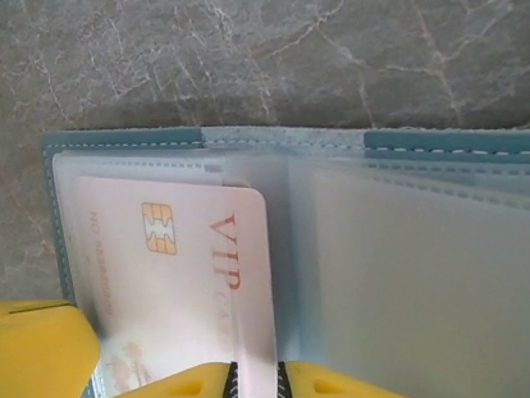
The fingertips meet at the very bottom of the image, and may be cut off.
Q1. The card holder seen at (x=476, y=279) is on the left or the right of the end effector?
A1. right

Q2. The pale pinkish credit card is on the left or the right of the end effector?
A2. left

Q3. Per the end effector's camera, does it need to go up or down to point at the card holder seen at (x=476, y=279)?
A3. up

